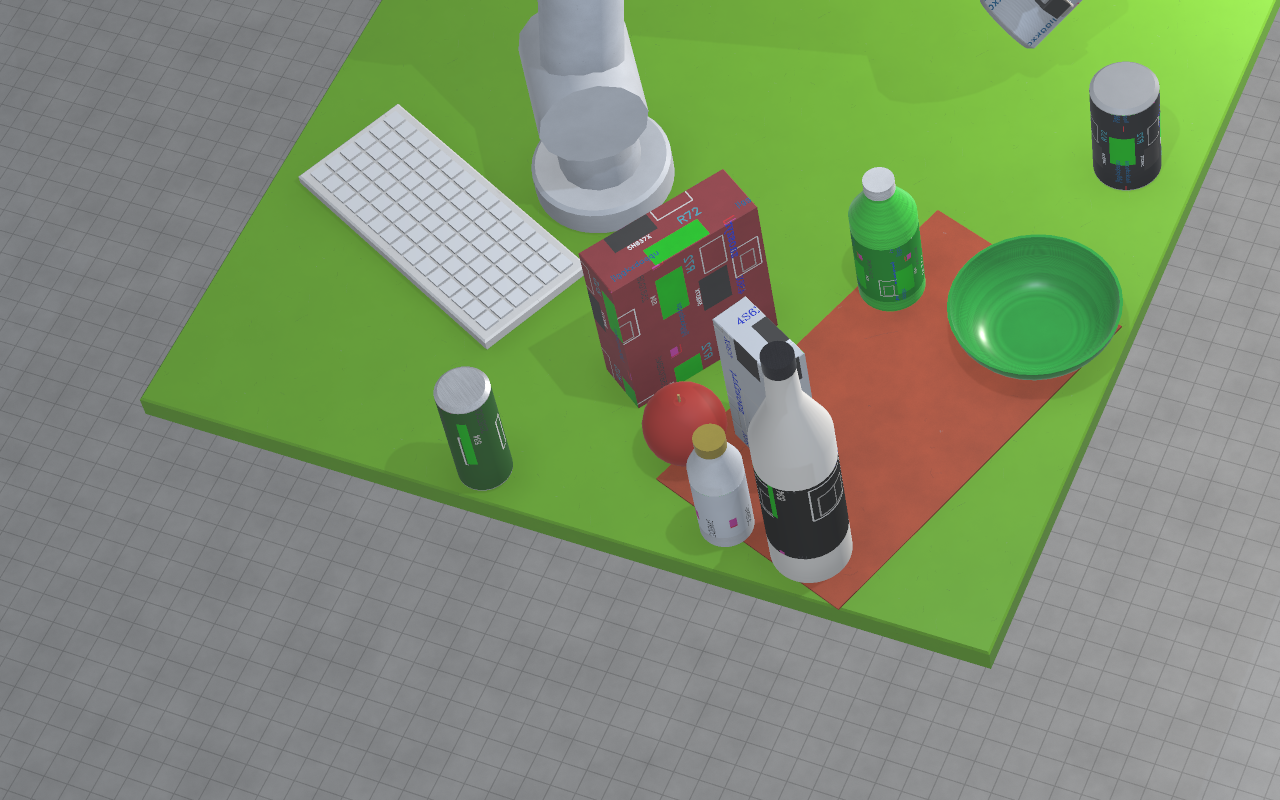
**From this vantage point, how far off is the bottle at 719,488?**
10.6 feet

**How far does the box at 675,284 lie from the point of view of this shot?**
10.8 feet

**what is distance between the can at 473,428 and the box at 675,284**
0.7 feet

**Am I right that the can at 473,428 is closer to the camera than the surface at 423,713, or not?**
yes

